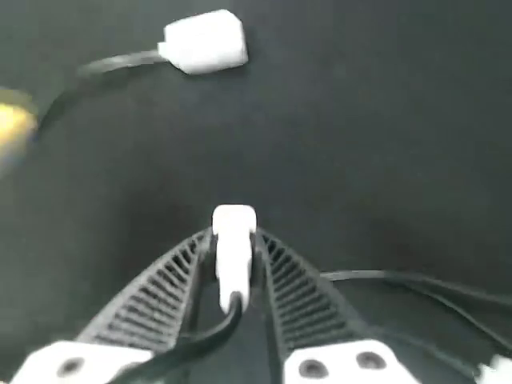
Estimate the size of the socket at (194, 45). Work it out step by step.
True size ≈ 6.7 cm
Opposite edges: (159, 53), (244, 34)
Apparent size = √((244 − 159)² + (53 − 34)²) = 87 px
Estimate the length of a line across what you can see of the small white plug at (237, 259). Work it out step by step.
True size ≈ 1.2 cm
Opposite edges: (215, 259), (252, 259)
Apparent size = 252 − 215 = 37 px
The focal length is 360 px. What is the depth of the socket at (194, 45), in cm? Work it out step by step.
Depth = focal length × true size / apparent size = 360 × 6.7 / 87 = 27.7 cm
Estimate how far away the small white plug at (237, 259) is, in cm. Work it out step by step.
Depth = focal length × true size / apparent size = 360 × 1.2 / 37 = 11.7 cm
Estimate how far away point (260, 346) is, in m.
0.228
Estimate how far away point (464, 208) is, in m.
0.228
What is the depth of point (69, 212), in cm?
26.2
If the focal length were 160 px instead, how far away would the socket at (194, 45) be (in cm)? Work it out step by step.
Depth = focal length × true size / apparent size = 160 × 6.7 / 87 = 12.3 cm
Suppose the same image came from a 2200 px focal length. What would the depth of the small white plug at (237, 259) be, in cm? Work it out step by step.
Depth = focal length × true size / apparent size = 2200 × 1.2 / 37 = 71.4 cm
